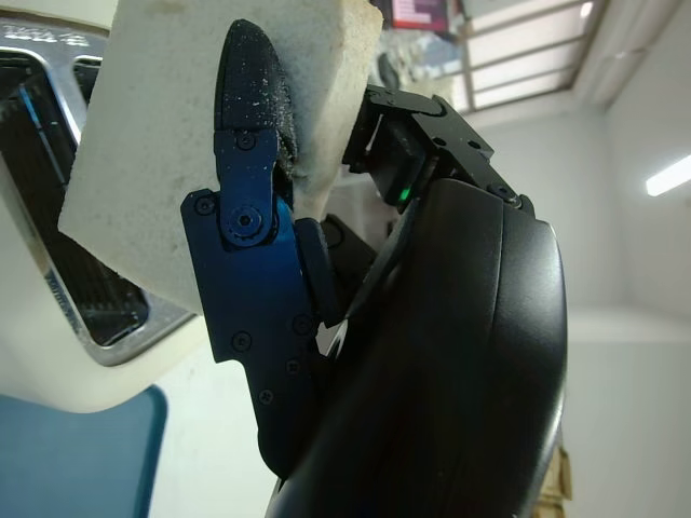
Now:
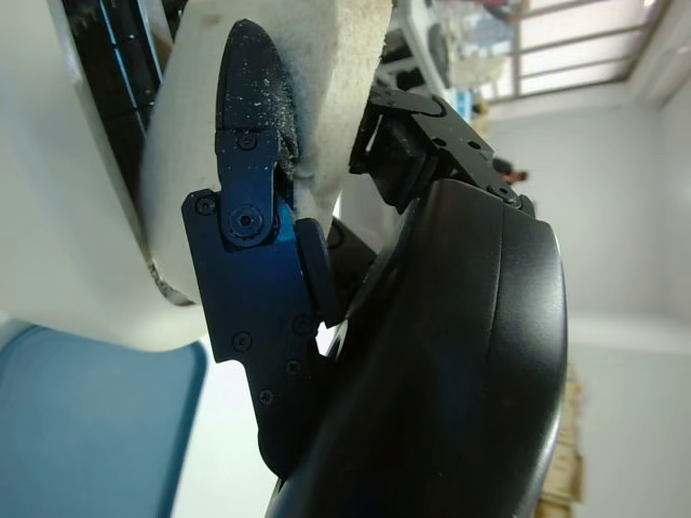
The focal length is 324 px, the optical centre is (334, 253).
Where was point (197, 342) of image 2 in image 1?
[152, 387]
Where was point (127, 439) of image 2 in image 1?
[88, 492]
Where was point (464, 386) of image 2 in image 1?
on the gripper
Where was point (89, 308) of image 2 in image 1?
[19, 379]
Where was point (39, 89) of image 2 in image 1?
out of view
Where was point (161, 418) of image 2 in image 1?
[122, 467]
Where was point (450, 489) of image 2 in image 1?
on the gripper
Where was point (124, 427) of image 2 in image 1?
[84, 481]
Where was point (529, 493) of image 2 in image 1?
on the gripper
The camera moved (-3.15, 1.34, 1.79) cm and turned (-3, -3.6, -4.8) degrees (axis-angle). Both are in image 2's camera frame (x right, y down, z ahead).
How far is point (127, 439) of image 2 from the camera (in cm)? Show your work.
In image 1: (88, 492)
Lens distortion: too large to triangulate
Depth: about 27.8 cm
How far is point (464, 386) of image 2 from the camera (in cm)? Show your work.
In image 1: it moves with the camera, so can't triangulate
Depth: about 5.2 cm
